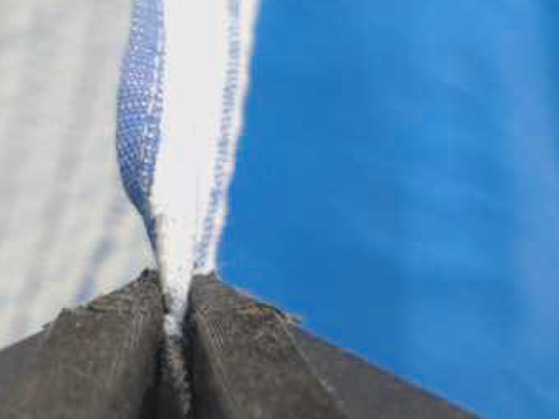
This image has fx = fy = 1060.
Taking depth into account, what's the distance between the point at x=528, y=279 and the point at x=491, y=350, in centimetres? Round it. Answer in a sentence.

The estimated distance from the point at x=491, y=350 to the point at x=528, y=279 is 2 centimetres.

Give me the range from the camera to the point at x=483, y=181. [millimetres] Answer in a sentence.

The point at x=483, y=181 sits 303 millimetres from the camera.

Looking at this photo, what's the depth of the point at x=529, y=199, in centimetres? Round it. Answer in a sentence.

The z-distance from the camera to the point at x=529, y=199 is 30 centimetres.

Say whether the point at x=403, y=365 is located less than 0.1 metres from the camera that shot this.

Nope

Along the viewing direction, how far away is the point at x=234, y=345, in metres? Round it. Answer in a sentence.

The depth of the point at x=234, y=345 is 0.12 metres.

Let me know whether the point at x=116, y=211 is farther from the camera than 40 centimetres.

Nope

